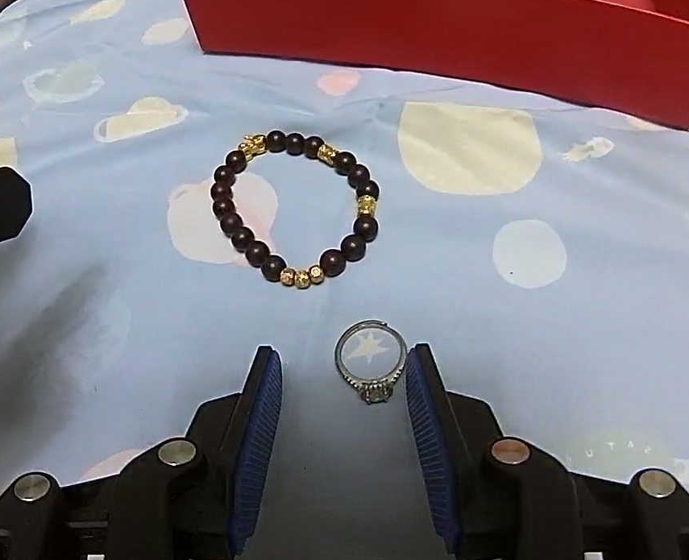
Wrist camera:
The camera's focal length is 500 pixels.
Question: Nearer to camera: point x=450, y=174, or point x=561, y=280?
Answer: point x=561, y=280

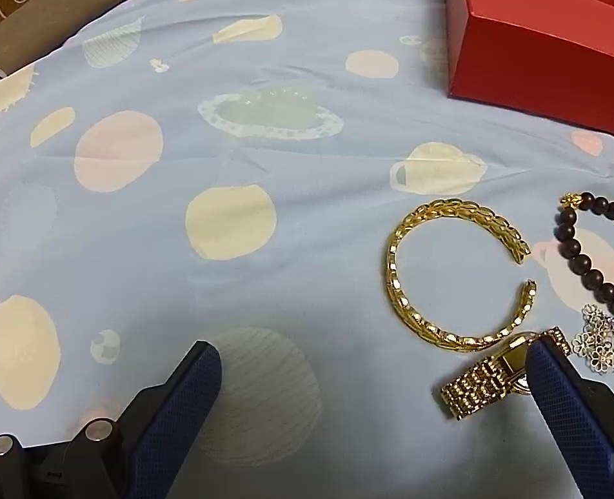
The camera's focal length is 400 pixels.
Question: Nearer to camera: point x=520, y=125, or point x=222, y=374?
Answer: point x=222, y=374

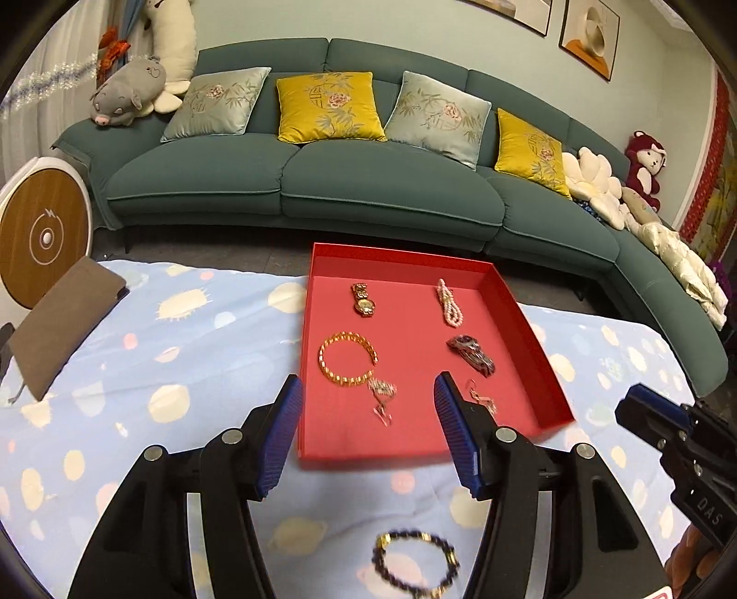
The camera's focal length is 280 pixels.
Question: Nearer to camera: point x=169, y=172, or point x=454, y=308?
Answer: point x=454, y=308

